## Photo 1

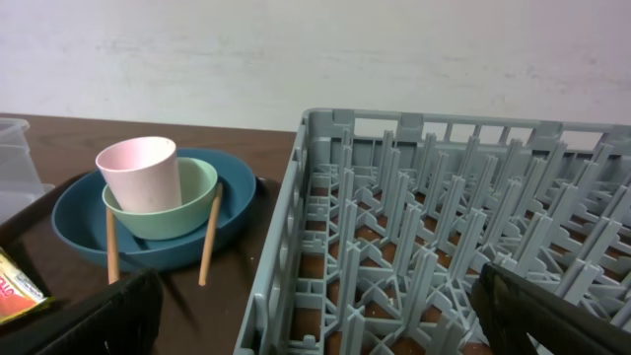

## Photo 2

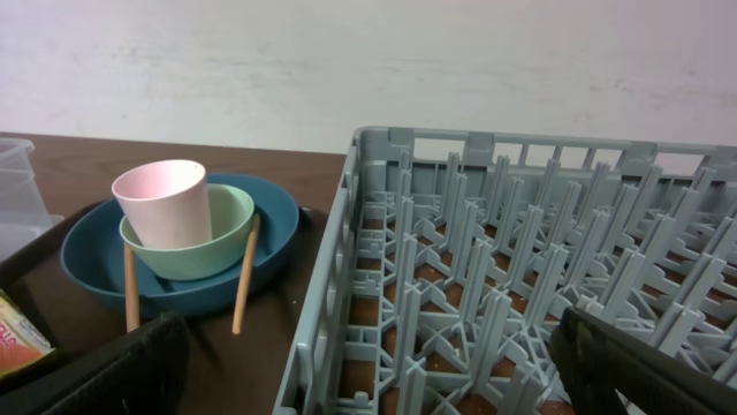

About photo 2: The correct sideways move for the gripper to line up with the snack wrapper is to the left.
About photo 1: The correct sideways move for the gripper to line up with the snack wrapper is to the left.
